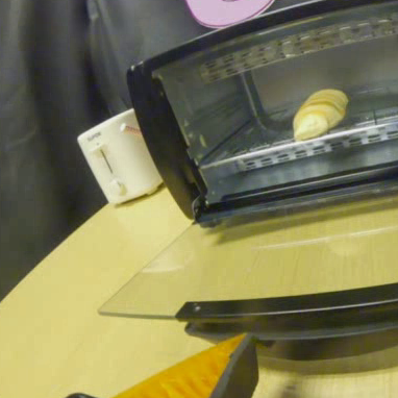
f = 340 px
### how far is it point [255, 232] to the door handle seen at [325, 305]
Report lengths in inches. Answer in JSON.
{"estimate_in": 7.5}

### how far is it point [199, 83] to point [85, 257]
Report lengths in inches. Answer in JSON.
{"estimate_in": 12.3}

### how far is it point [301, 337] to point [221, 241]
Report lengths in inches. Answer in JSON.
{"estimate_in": 7.7}

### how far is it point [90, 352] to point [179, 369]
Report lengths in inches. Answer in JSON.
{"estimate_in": 7.5}

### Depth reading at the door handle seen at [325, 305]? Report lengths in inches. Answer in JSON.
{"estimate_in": 4.9}

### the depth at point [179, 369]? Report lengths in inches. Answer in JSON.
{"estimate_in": 4.6}

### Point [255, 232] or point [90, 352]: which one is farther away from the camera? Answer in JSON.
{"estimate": "point [255, 232]"}

